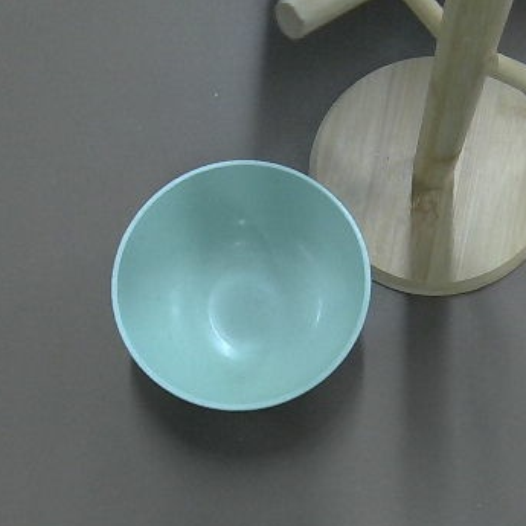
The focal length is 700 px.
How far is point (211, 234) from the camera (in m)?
0.402
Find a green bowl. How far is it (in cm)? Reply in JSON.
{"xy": [241, 285], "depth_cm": 41.2}
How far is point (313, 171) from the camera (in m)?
0.429
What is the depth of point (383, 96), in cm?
43.4
